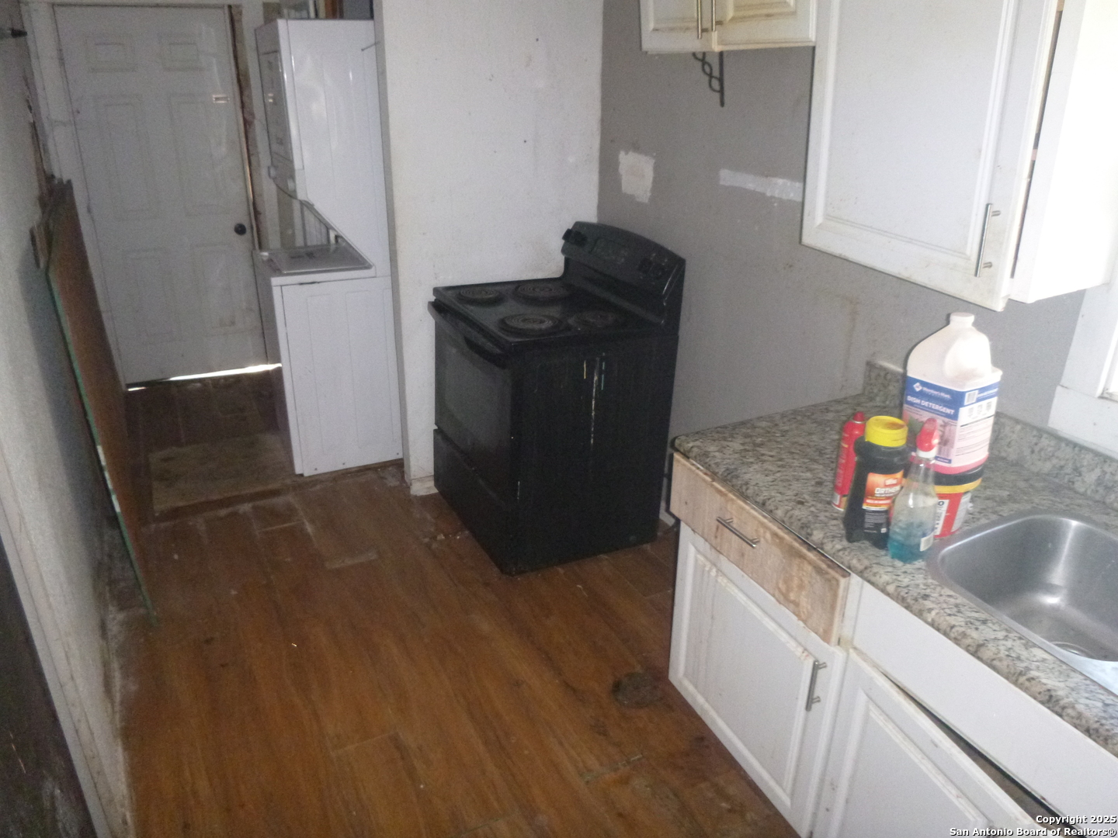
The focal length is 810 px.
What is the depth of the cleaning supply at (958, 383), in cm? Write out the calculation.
Edge pixels: (963, 312), (936, 472)
Real span ≈ 30.7 cm
Apparent span = √((963 − 936)² + (472 − 312)²) = 162 px
Depth = focal length × real span ÷ apparent span = 810 × 30.7 ÷ 162 = 153.5 cm
